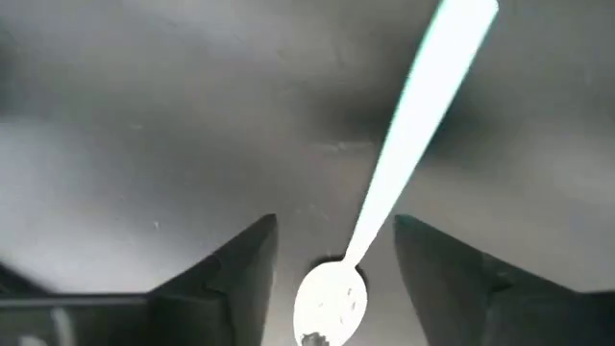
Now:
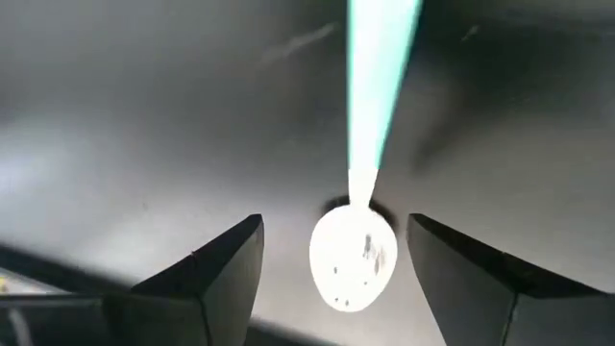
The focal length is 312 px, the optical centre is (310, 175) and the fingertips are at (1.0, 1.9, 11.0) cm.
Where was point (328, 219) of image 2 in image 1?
[320, 269]
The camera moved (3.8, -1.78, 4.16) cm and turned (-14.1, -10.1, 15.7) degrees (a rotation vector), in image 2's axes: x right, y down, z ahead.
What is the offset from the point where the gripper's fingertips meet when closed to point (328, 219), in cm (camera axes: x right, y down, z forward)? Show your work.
Match in image 1: (320, 269)
Lens distortion: small
Without the rotation = (320, 269) rotated by (14.1, 10.1, -15.7) degrees = (389, 178)
Shift in x = 389 - 328 = 61 px
Pixels from centre = 389 - 310 = 79 px
Depth = (focal length * move right - pixels from centre * move ahead) / shift = (312 * 3.8 - 79 * 4.16) / 61 = (1185.6 - 328.64) / 61 = 856.96 / 61 = 14.0 cm
Right of the camera = (x - centre x) * depth / focal length = (328 - 310) * 14.0 / 312 = 0.8 cm
Down from the camera = (y - centre y) * depth / focal length = (219 - 175) * 14.0 / 312 = 2.0 cm
Offset = (right, down, depth) - fingertips = (0.8, 2.0, 14.0) - (1.0, 1.9, 11.0) = (-0.2, 0.1, 3.0) cm
Between the fingers? no
